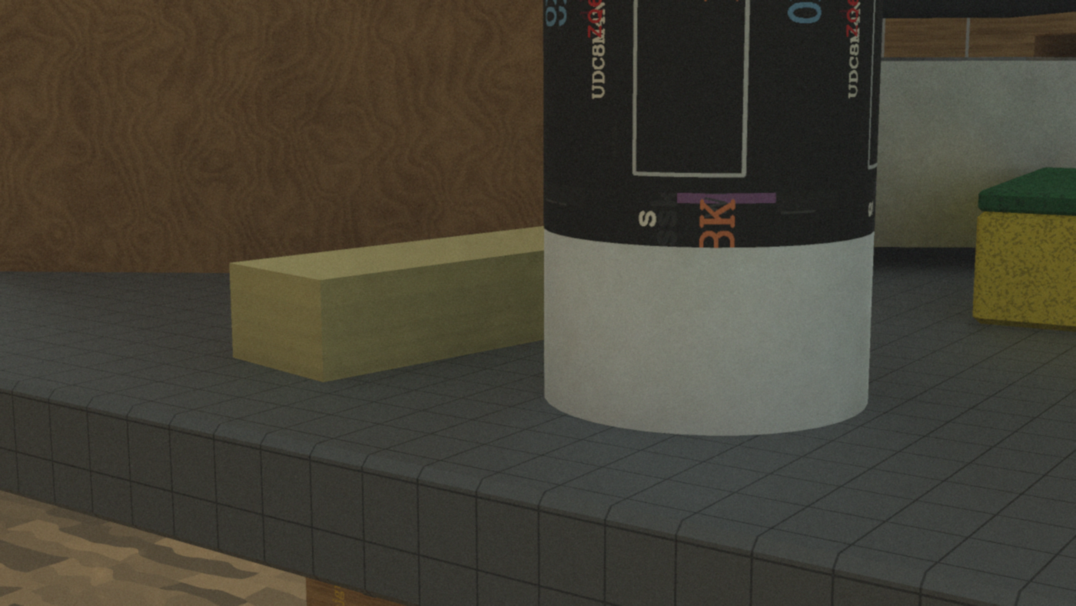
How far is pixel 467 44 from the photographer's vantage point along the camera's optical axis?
1.675 ft

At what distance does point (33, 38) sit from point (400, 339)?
23.7cm

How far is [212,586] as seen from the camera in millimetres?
2688

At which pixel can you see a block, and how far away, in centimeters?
(389, 304), 36.4 centimeters

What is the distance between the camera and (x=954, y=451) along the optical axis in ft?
0.95

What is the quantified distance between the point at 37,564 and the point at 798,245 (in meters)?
2.77

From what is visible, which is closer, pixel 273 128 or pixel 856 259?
pixel 856 259

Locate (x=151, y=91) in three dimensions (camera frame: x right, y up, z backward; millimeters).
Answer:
(-141, 77, -521)

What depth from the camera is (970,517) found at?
249 mm

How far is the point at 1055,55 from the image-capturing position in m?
0.92

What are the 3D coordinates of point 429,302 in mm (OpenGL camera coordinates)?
(-28, 0, -373)

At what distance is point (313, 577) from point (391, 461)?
0.118ft

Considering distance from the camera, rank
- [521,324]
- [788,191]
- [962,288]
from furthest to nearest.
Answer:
[962,288], [521,324], [788,191]

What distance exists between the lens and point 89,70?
0.52m

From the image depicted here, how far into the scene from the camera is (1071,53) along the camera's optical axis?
2.901ft

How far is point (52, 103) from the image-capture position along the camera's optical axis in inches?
20.61

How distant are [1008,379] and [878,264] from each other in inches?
7.69

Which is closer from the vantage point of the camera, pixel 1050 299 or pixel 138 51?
pixel 1050 299
